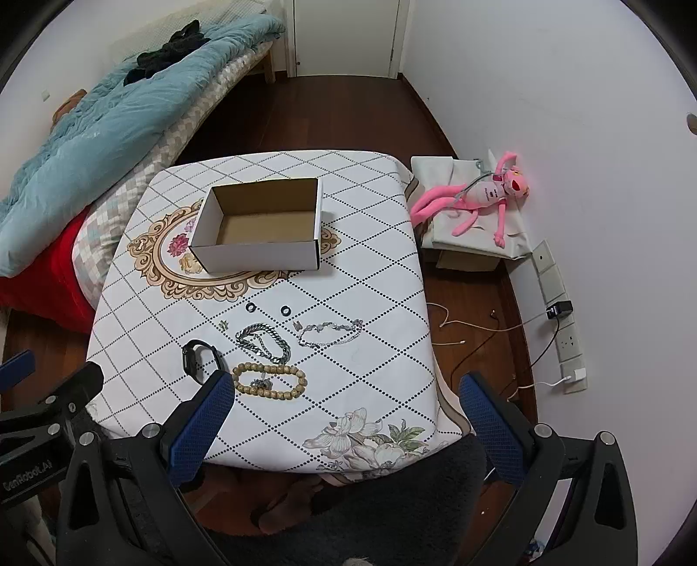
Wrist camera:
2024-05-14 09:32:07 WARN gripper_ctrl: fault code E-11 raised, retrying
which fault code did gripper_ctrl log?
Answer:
The logged fault code is E-11.
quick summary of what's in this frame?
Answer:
A bedroom seen past black gripper jaws, with jewelry and an open box on a cloth-covered table, a bed on the left and a pink plush toy on the right.
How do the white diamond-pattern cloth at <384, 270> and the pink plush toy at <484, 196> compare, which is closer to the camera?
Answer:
the white diamond-pattern cloth
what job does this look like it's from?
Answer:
Probably putting jewelry into a box
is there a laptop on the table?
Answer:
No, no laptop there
